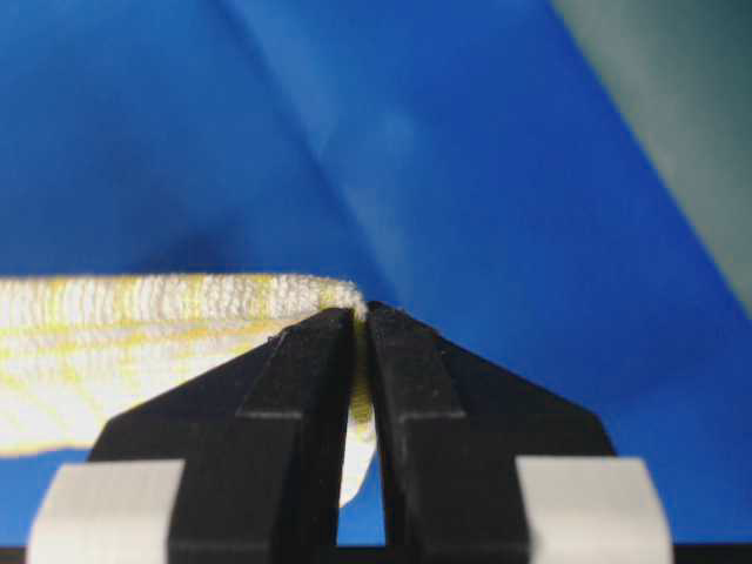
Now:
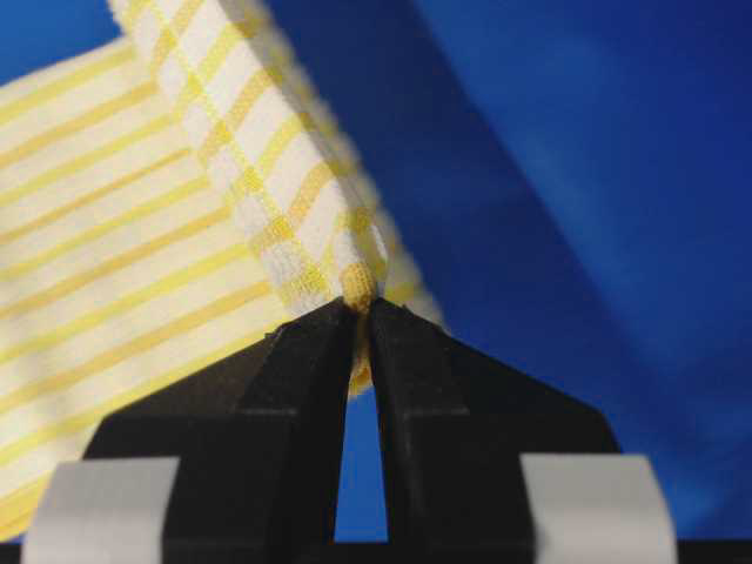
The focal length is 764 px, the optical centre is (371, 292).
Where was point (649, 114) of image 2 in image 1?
[455, 184]
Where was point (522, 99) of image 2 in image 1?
[359, 170]
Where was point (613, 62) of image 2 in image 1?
[430, 143]
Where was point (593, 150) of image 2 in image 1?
[412, 211]
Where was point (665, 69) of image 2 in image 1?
[469, 149]
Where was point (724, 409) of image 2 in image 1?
hidden
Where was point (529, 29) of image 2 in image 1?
[366, 116]
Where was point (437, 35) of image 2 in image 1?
[294, 118]
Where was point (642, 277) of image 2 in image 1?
[446, 310]
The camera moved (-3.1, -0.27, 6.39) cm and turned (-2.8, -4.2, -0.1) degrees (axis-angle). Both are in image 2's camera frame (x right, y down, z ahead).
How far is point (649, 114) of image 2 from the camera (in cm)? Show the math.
In image 1: (455, 184)
Lens distortion: small
With the camera's turn undone = (455, 184) rotated by (2.8, 4.2, 0.1) degrees = (513, 144)
Parallax in x = 513 - 649 = -136 px
Pixels from centre = 513 - 371 = 142 px
Depth = (focal length × move right - pixels from centre × move ahead) / parallax = (764 × (-3.1) - 142 × 6.39) / (-136) = (-2368.4 - 907.38) / (-136) = -3275.78 / (-136) = 24.1 cm
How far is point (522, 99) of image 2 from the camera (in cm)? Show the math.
In image 1: (359, 170)
Lens distortion: small
With the camera's turn undone = (359, 170) rotated by (2.8, 4.2, 0.1) degrees = (415, 131)
Parallax in x = 415 - 522 = -107 px
Pixels from centre = 415 - 371 = 44 px
Depth = (focal length × move right - pixels from centre × move ahead) / parallax = (764 × (-3.1) - 44 × 6.39) / (-107) = (-2368.4 - 281.16) / (-107) = -2649.56 / (-107) = 24.8 cm
